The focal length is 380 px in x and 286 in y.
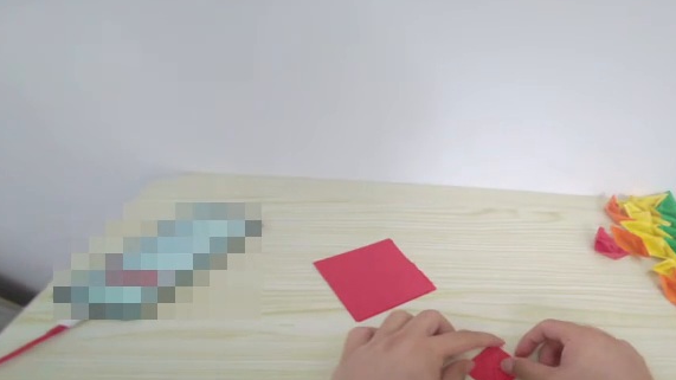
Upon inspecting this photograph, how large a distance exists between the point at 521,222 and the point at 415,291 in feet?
0.576

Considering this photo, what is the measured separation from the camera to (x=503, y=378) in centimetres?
26.9

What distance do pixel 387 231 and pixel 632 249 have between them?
299 mm

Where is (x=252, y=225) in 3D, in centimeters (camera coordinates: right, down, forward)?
(-8.2, 5.2, 46.4)

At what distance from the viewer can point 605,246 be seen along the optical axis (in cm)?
36.7

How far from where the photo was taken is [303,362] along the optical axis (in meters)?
0.345

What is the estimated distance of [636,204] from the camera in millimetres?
411

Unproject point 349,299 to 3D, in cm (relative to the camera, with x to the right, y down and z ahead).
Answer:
(0.6, 13.7, 36.9)

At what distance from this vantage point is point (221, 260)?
44.6 centimetres

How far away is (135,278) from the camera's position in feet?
1.412

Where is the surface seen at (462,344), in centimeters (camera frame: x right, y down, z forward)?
(8.6, 15.9, 26.5)

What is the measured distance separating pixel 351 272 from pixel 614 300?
282mm

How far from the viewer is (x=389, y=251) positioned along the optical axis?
1.378ft

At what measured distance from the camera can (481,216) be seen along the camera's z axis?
0.439 meters

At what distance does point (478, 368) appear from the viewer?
0.925 ft
